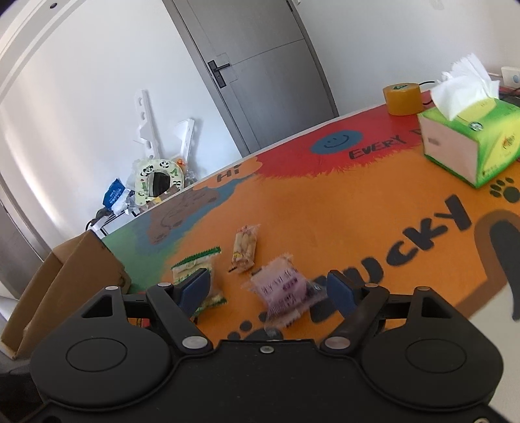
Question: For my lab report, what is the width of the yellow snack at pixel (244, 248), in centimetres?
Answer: 2 centimetres

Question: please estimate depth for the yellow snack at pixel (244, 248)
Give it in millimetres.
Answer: 240 millimetres

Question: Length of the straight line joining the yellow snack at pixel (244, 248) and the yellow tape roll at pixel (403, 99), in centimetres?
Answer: 39 centimetres

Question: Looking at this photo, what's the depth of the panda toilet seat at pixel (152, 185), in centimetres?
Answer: 161 centimetres

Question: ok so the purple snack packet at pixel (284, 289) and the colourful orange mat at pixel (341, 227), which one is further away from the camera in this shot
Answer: the colourful orange mat

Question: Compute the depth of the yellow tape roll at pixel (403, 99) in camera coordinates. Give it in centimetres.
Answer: 36 centimetres

